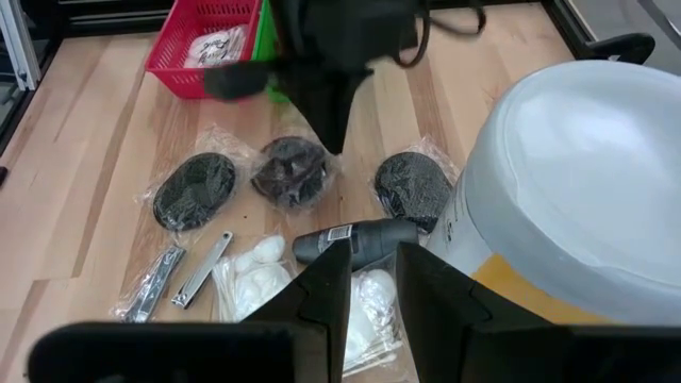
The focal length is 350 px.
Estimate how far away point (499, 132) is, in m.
0.130
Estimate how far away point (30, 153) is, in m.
0.405
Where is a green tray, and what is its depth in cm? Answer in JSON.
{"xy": [266, 36], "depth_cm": 43.4}
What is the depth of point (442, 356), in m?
0.070
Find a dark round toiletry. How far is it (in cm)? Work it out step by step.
Position in the image: (197, 189)
Edges: (162, 226), (228, 159)
Span in pixels = √((228 - 162)² + (226 - 159)²) = 94 px
Actual span ≈ 9.6 cm
Distance = focal length · actual span / span in pixels = 350 · 9.6 / 94 = 35.7 cm
